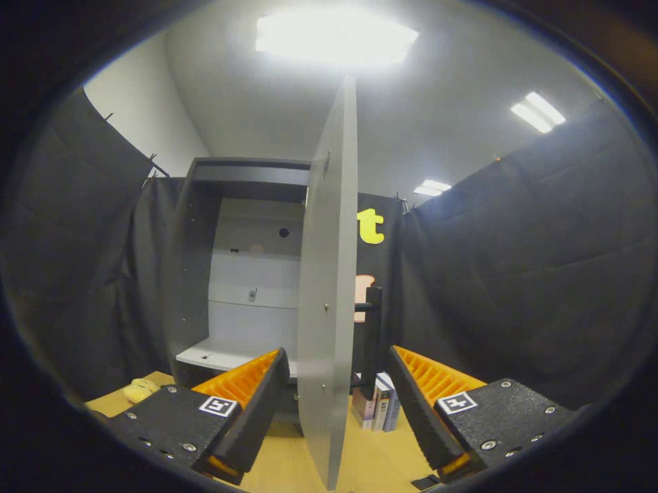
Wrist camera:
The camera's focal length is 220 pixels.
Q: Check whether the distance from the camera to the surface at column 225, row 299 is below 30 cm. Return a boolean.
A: False
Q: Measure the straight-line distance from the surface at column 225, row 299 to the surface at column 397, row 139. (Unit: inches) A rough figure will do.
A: 99 in.
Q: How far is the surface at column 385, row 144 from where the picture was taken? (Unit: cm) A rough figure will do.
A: 237 cm.
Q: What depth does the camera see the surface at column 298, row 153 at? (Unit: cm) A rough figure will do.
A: 271 cm.
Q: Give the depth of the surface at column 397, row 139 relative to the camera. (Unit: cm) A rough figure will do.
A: 223 cm.
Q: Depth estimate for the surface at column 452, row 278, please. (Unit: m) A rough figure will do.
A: 1.02 m.
